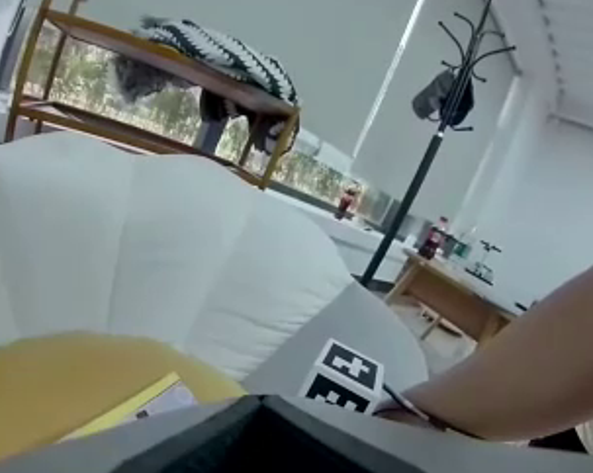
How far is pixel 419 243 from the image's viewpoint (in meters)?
2.86

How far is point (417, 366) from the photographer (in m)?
0.49

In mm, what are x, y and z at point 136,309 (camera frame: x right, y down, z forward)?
(-246, 113, 407)

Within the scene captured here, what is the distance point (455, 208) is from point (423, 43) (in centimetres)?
168.0

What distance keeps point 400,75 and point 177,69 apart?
1.59 meters

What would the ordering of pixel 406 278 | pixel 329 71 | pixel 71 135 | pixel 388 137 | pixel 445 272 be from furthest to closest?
pixel 388 137
pixel 329 71
pixel 406 278
pixel 445 272
pixel 71 135

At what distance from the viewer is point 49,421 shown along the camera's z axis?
194 mm

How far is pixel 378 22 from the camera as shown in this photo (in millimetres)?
1517

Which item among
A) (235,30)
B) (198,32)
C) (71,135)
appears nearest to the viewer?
(71,135)

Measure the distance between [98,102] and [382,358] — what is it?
1.35 meters

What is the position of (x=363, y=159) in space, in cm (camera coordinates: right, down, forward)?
(42.9, -49.5, 187.7)

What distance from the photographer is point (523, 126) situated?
2788mm

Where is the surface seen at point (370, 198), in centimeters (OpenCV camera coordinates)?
(55.1, -28.3, 218.5)

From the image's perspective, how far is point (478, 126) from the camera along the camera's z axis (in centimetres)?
258.7

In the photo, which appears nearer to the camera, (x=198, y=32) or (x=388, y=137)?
(x=198, y=32)

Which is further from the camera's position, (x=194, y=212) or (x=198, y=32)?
(x=198, y=32)

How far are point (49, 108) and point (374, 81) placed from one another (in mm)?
1658

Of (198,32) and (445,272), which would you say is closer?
(198,32)

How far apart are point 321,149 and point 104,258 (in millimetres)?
1476

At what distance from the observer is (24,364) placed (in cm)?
22.7

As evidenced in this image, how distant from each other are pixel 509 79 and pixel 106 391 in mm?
3902

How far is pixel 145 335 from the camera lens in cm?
40.4

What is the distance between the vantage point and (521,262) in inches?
126.47
